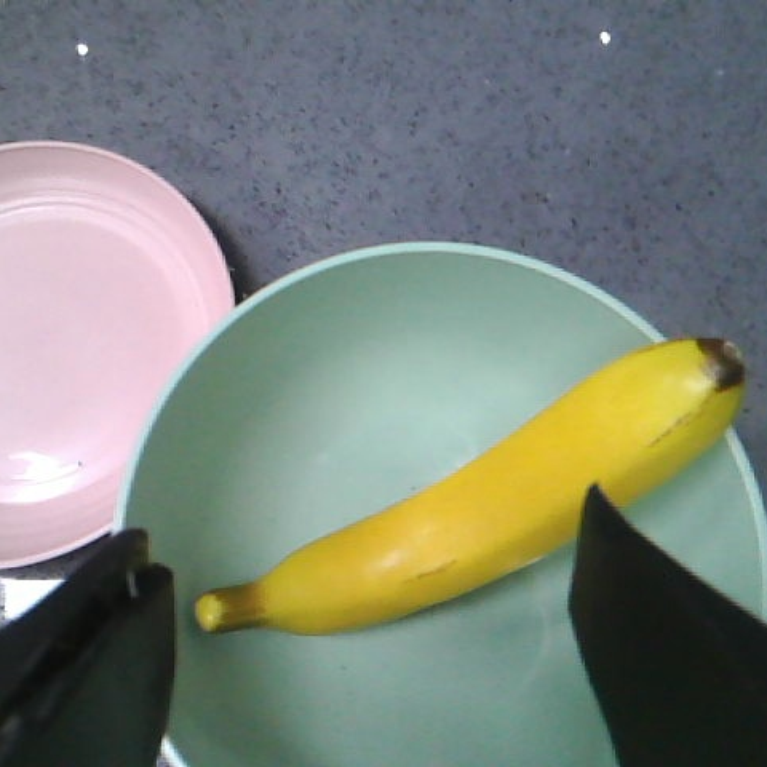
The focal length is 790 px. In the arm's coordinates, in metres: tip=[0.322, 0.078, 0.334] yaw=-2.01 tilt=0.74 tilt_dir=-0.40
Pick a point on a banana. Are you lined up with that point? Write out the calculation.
Banana: pixel (518, 497)
Spot straight below the gripper: (391, 644)
Error right in the picture ≈ 0.044 m
Error up in the picture ≈ 0.043 m
Picture right, in the arm's axes = (cos(yaw), sin(yaw)) = (cos(-2.01), sin(-2.01)) = (-0.425, -0.905)
Picture up, in the arm's axes = (-sin(yaw), cos(yaw)) = (0.905, -0.425)
Move = error right * picture right + error up * picture up = 0.044 * (-0.425, -0.905) + 0.043 * (0.905, -0.425) = (0.020, -0.058) m
Target = tip + move = (0.322, 0.078) + (0.020, -0.058) = (0.342, 0.020) m
Length of the move = sqrt(0.020^2 + (-0.058)^2) = 0.061 m
Lined up (within 0.02 m)? 0.061 >= 0.02, so no
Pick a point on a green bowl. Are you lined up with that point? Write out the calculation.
Green bowl: pixel (357, 385)
Spot straight below the gripper: (391, 644)
Error right in the picture ≈ -0.011 m
Error up in the picture ≈ 0.098 m
Picture right, in the arm's axes = (cos(yaw), sin(yaw)) = (cos(-2.01), sin(-2.01)) = (-0.425, -0.905)
Picture up, in the arm's axes = (-sin(yaw), cos(yaw)) = (0.905, -0.425)
Move = error right * picture right + error up * picture up = -0.011 * (-0.425, -0.905) + 0.098 * (0.905, -0.425) = (0.093, -0.032) m
Target = tip + move = (0.322, 0.078) + (0.093, -0.032) = (0.415, 0.046) m
Length of the move = sqrt(0.093^2 + (-0.032)^2) = 0.098 m
Lined up (within 0.02 m)? 0.098 >= 0.02, so no
